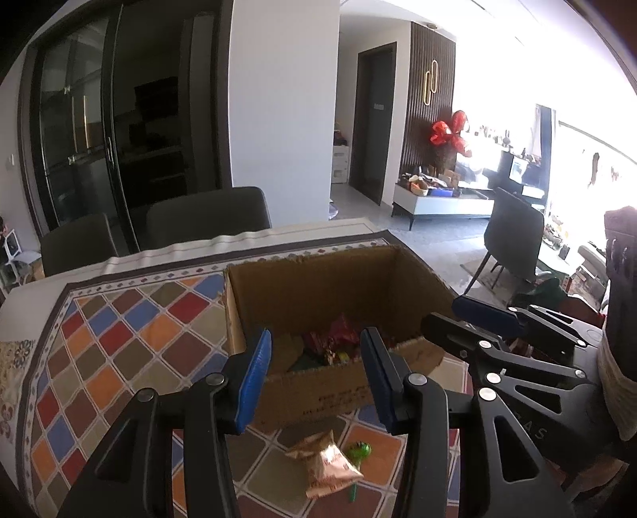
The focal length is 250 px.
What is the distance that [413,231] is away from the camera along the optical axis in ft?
7.80

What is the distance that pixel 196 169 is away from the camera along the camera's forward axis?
1297 mm

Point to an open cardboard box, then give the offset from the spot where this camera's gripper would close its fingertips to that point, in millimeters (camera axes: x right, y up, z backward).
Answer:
[319, 287], offset (4, 14, -189)

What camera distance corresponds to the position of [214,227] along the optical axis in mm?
644

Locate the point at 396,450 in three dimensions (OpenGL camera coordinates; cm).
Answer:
(9.9, -21.9, -23.1)

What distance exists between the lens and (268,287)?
0.967 feet

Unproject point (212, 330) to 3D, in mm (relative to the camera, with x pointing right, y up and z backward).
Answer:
(-174, -99, -378)

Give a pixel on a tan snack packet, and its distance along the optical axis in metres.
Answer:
(327, 466), 0.189 metres

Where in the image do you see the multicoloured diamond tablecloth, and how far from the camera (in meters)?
[131,339], 0.336 meters

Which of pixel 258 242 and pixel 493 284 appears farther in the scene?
pixel 493 284

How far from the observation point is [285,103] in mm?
1082

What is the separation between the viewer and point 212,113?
1.06 m

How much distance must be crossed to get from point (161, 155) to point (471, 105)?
12.789 feet

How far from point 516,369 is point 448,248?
7.897ft

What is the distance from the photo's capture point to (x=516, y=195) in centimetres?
244.8

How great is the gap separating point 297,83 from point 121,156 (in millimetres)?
2840

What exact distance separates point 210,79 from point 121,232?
114.2 centimetres

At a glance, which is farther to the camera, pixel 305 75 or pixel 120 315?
pixel 305 75

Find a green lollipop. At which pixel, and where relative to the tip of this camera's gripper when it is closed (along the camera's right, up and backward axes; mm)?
[358, 452], offset (48, -166, -84)

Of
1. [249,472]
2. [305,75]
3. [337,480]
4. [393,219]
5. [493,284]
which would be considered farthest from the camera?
[393,219]

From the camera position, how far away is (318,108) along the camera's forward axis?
1156 mm
